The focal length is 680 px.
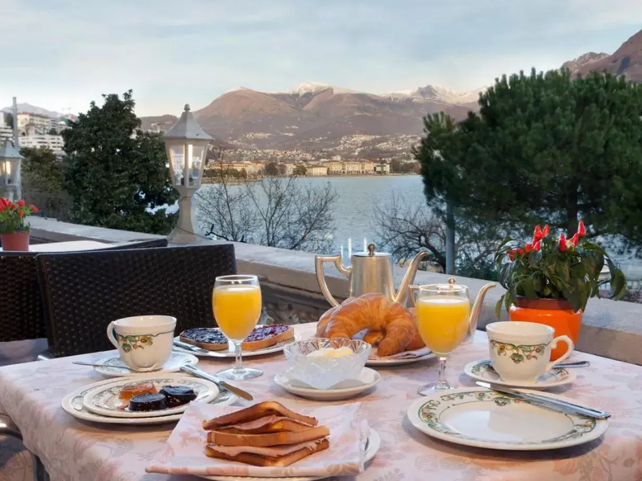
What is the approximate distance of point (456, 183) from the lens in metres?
14.5

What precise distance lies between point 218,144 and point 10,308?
1385 centimetres

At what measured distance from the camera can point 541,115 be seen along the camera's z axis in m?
13.7

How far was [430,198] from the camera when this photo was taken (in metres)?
15.4

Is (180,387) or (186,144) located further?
(186,144)

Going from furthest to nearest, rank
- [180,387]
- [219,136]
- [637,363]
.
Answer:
[219,136] > [637,363] > [180,387]

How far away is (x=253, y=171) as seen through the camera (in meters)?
15.2

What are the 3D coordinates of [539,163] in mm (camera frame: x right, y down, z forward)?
(4298, -1522, 13383)

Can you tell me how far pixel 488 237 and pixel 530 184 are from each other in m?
1.38

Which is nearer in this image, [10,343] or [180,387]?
[180,387]

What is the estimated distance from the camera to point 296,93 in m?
21.8

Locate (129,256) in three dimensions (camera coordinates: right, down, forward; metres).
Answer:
(-0.48, 0.04, 1.73)

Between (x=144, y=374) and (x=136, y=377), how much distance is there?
31 mm

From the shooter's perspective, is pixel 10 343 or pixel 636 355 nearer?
pixel 636 355

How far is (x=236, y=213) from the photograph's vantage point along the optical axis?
580 inches

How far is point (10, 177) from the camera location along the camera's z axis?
666 centimetres

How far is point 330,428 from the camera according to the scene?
28.7 inches

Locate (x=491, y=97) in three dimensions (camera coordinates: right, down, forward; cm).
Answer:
(362, -304, 1442)

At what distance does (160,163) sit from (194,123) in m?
13.6

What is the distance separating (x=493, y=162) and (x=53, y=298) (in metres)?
13.1

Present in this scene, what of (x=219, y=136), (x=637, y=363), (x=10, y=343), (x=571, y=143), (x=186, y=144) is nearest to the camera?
(x=637, y=363)

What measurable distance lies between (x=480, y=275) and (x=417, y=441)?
1371 centimetres

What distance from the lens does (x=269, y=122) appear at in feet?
55.9
